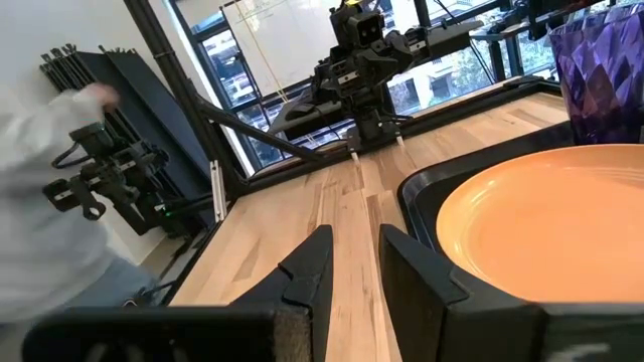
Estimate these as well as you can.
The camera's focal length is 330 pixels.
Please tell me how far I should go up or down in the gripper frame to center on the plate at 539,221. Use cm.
Down by 10.6 cm.
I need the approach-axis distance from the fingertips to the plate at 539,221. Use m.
0.213 m.
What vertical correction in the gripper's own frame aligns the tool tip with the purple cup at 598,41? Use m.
Up by 0.075 m.
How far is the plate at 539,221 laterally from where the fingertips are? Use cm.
Right by 21.4 cm.
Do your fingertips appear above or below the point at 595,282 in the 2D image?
Above.
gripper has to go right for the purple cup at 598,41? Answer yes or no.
Yes.
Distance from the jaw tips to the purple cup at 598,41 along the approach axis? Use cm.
27.9 cm.
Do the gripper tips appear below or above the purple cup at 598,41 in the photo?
Below.
